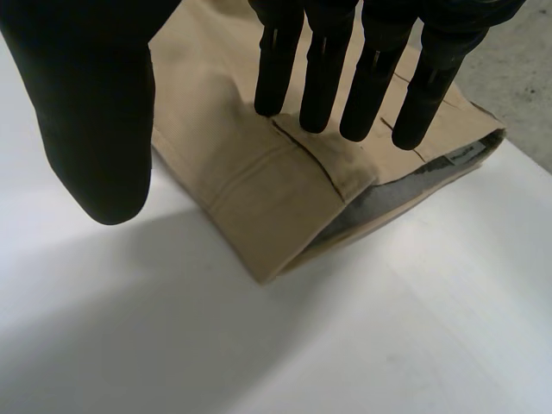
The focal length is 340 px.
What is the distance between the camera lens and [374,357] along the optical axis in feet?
0.492

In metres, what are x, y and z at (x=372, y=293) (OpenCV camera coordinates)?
(0.051, 0.046, 0.176)

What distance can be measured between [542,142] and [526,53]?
0.487 ft

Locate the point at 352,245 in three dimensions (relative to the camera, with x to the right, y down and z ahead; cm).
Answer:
(4.6, 2.4, 19.5)

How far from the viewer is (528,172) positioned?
0.495 metres

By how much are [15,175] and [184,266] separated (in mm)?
77

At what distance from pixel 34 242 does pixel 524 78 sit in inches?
27.76

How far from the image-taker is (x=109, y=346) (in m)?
0.111

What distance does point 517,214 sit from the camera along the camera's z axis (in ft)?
1.147

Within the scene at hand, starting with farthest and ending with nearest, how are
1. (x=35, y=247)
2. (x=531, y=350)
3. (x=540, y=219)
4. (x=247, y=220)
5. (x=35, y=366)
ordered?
1. (x=540, y=219)
2. (x=531, y=350)
3. (x=247, y=220)
4. (x=35, y=247)
5. (x=35, y=366)

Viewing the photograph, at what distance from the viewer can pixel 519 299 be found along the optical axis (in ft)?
0.770

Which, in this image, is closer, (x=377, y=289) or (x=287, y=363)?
(x=287, y=363)

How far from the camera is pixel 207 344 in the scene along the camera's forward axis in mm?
124

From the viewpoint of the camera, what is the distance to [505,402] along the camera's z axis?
166 mm

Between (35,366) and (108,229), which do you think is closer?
(35,366)

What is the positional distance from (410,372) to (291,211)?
91mm

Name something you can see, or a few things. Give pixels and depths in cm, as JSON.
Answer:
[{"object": "shorts", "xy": [260, 172], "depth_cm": 15.7}]

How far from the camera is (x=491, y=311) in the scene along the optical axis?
211 millimetres
